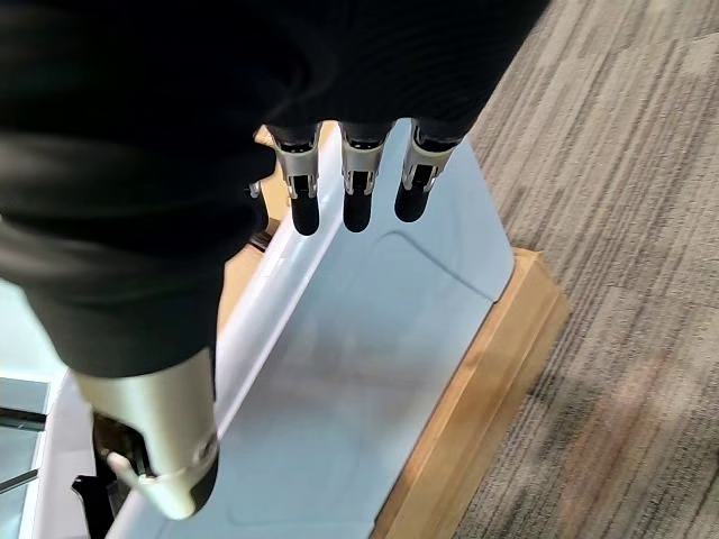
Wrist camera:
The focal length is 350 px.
<question>For my depth test, please say which of the point at x=683, y=56 and the point at x=495, y=319 is the farther object.</question>
<answer>Looks like the point at x=683, y=56.</answer>
<question>I want to know how far the point at x=352, y=144 is from the camera.</question>
<answer>Its depth is about 0.129 m.</answer>
<question>What's the distance to the point at x=610, y=212 from the camera position?</question>
<answer>The camera is 0.537 m from the point at x=610, y=212.</answer>
<question>Which one is farther, camera-wise: the point at x=398, y=238 or the point at x=327, y=253?</question>
<answer>It would be the point at x=398, y=238.</answer>
<question>Find the depth of the point at x=553, y=29.</question>
<answer>Roughly 0.753 m from the viewpoint.</answer>
<question>How far is the point at x=327, y=253 located from the point at x=495, y=319?</question>
<answer>Just about 0.263 m.</answer>
<question>How far does the point at x=610, y=212 sit from the point at x=683, y=56?</question>
<answer>Close to 0.284 m.</answer>
